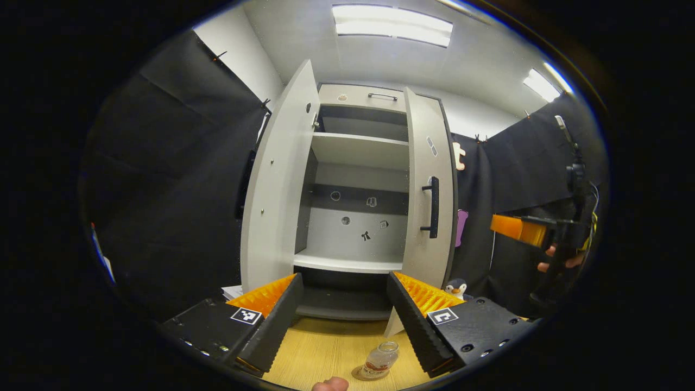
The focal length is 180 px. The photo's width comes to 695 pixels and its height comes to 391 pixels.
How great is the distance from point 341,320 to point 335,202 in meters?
0.553

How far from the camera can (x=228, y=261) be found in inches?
28.74

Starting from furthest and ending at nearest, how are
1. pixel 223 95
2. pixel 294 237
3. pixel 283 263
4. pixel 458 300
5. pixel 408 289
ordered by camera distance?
pixel 223 95 > pixel 294 237 > pixel 283 263 > pixel 408 289 > pixel 458 300

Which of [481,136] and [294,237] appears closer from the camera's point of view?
[294,237]

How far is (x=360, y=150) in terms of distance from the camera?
0.575 metres

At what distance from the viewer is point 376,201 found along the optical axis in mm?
699

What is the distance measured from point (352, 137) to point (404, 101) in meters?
0.289

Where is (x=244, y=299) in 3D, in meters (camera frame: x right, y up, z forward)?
(-0.067, -0.075, 0.081)

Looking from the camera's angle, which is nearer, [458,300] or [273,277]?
[458,300]

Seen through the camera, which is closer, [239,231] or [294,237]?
[294,237]

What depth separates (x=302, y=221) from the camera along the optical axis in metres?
0.555

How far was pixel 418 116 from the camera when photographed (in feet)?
1.080

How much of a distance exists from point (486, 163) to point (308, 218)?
1249 mm

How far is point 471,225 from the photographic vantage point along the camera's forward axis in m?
0.895

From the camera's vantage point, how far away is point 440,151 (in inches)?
15.16

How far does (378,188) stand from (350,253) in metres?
0.327

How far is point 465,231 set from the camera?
2.965 feet

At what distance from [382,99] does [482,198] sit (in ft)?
3.100

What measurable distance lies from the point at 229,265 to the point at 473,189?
1607 millimetres

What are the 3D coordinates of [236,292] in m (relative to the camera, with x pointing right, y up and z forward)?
(-0.415, -0.402, 0.463)

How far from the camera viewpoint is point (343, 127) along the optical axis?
0.676 metres

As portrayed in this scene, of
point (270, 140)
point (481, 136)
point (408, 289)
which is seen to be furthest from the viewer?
point (481, 136)

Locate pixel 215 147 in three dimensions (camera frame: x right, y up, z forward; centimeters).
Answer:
(-67.0, 29.6, 66.7)
